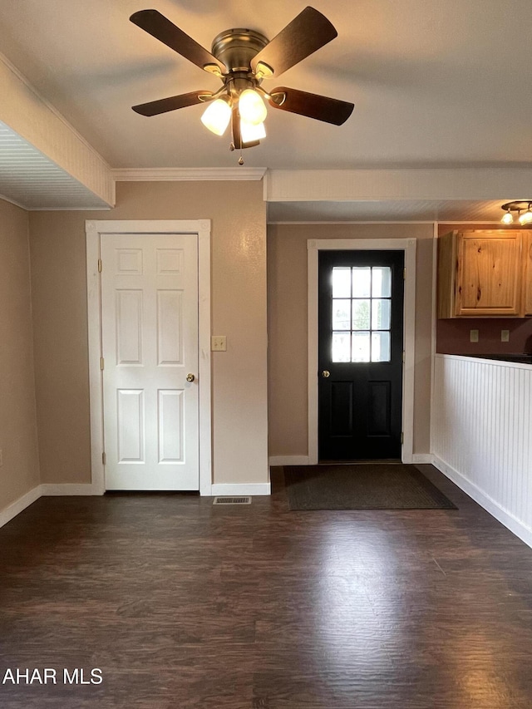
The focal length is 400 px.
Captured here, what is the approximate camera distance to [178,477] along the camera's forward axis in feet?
10.6

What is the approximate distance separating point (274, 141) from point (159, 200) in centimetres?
105

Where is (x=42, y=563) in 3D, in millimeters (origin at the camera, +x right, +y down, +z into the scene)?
(-1274, 1195, 2309)

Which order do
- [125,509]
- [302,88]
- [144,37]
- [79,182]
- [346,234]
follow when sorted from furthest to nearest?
[346,234]
[125,509]
[79,182]
[302,88]
[144,37]

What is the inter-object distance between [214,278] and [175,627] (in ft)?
7.35

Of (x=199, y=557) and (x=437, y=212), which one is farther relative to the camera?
(x=437, y=212)

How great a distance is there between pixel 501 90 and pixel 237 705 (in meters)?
2.92

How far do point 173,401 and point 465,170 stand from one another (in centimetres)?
286

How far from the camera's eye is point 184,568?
2254 mm

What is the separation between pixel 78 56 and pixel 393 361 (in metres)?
3.28

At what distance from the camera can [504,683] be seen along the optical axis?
5.05 feet

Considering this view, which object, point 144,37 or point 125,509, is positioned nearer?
point 144,37

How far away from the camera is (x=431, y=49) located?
1.70 metres

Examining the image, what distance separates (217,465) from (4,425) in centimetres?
155

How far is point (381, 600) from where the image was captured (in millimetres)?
1987

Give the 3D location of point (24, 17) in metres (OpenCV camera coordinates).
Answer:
(-0.92, -1.28, 1.53)

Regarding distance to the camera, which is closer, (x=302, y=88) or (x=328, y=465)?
(x=302, y=88)

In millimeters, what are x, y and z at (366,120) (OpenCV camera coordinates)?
(572, -1323, 2291)

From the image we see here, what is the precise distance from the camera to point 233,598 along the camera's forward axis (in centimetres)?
200

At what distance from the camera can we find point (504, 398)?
273cm

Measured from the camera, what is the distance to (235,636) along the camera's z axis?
1.76 m

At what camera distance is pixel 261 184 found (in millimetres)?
3078

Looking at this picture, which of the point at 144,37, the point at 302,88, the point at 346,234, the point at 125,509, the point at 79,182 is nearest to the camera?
the point at 144,37
